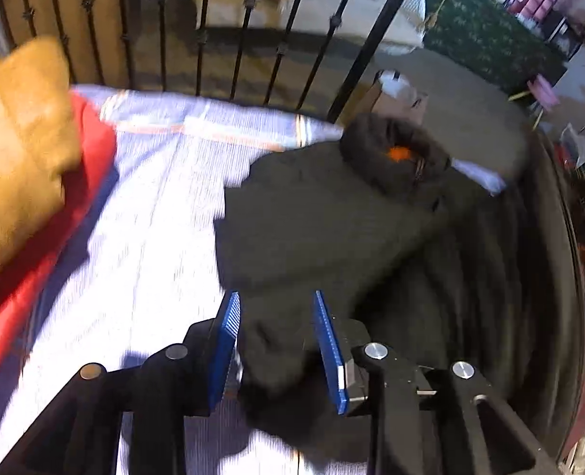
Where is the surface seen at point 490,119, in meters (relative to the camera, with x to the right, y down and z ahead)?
(1.534, -0.865, 1.732)

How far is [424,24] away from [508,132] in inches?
51.71

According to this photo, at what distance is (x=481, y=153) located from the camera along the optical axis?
149.2 centimetres

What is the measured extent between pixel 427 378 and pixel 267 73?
132.9cm

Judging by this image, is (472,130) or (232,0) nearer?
(232,0)

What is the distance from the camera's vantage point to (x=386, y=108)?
38.31 inches

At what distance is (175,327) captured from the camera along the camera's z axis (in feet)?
0.877

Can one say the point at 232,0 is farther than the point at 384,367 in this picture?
Yes

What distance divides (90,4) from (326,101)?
3.364ft

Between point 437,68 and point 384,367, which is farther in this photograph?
point 437,68

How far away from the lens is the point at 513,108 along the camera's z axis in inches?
80.79

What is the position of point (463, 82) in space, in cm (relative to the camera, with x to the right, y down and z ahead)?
(140.6, -121.5, 182.9)

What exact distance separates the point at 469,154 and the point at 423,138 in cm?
142.2

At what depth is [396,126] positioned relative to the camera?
373 mm

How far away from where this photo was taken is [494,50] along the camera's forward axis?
1718 millimetres

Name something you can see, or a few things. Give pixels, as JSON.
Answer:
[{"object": "black iron bed rail", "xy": [249, 3]}, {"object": "dark hooded jacket", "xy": [326, 213]}, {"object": "pale blue bed sheet", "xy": [144, 233]}]

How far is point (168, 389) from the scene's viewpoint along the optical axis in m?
0.063

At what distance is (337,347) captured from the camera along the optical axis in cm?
8.7
